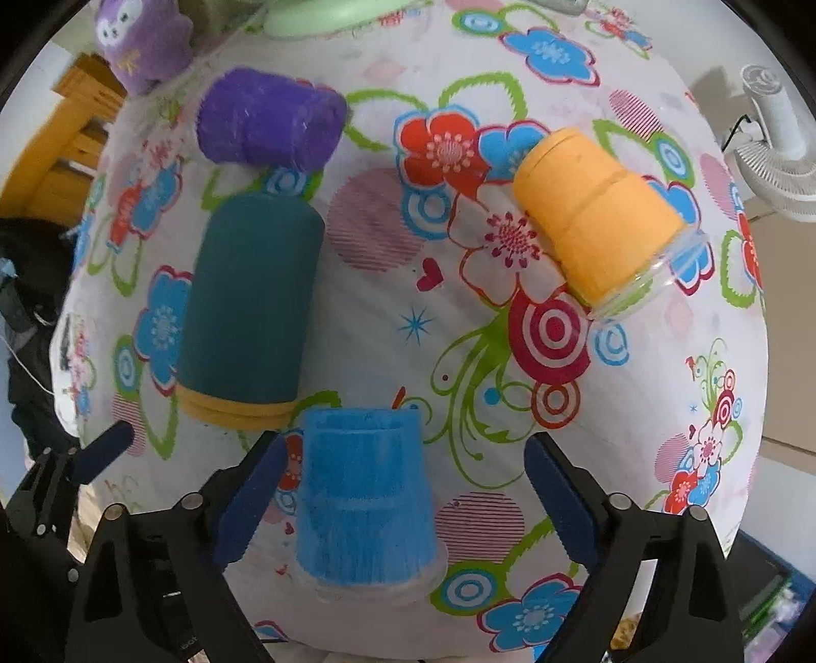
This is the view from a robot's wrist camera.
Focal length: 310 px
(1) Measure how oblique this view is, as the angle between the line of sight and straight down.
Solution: About 6°.
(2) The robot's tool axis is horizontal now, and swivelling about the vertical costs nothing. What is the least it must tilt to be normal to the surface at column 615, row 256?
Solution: About 37°.
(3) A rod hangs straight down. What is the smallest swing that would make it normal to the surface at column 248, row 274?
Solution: About 23°.
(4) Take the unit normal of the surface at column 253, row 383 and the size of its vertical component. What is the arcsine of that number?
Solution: About 45°.
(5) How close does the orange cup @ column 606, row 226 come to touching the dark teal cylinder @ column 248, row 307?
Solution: About 9.3 cm.
